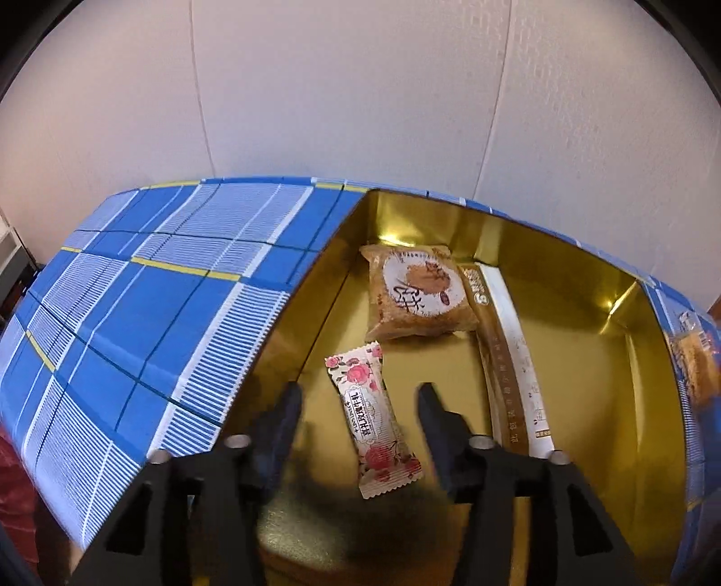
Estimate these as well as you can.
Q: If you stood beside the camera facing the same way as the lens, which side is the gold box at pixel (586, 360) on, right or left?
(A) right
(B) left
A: A
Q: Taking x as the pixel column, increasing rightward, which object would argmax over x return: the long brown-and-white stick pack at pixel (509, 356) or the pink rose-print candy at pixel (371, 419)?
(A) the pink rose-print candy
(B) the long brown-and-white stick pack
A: B
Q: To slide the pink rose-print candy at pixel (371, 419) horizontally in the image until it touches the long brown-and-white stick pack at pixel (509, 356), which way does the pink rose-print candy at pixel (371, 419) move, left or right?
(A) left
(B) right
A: B
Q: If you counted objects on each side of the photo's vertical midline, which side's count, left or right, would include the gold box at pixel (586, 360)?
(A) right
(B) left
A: A
